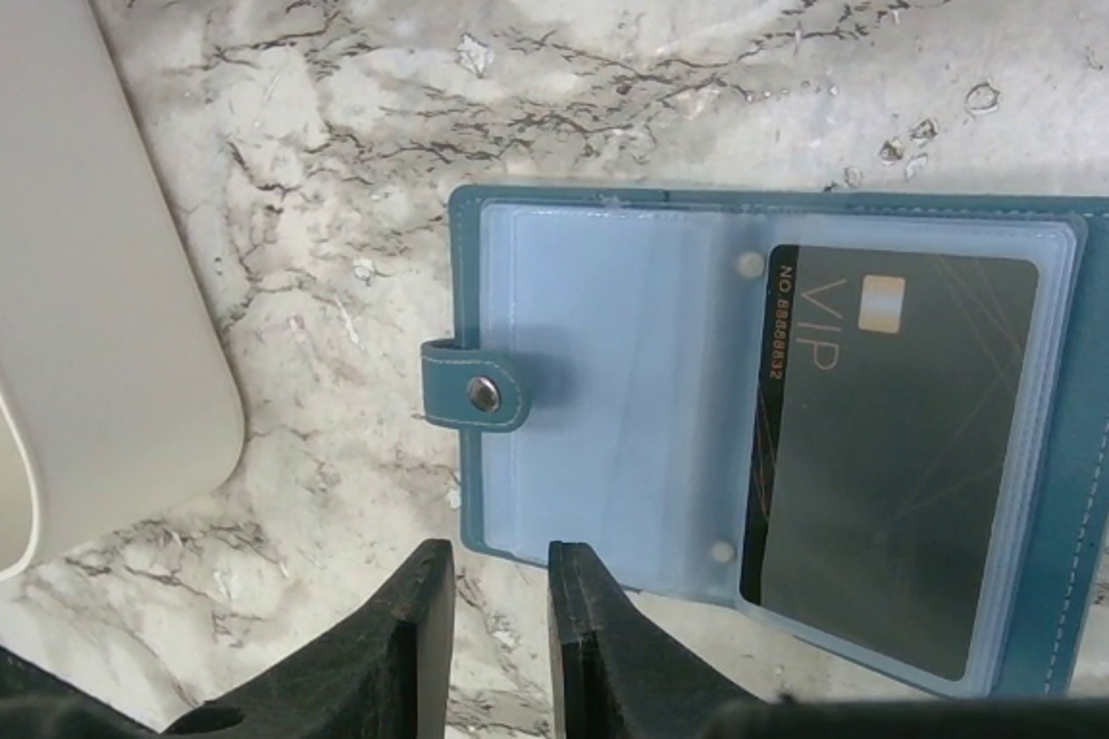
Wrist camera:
The card holder or the dark VIP card: which one is farther away from the camera? Answer in a sentence.
The card holder, it's more distant.
Not the length, the width: how wide is the dark VIP card? Tell me briefly.
About 5.2 centimetres across.
The dark VIP card: how long? Tell me briefly.
About 8.5 centimetres.
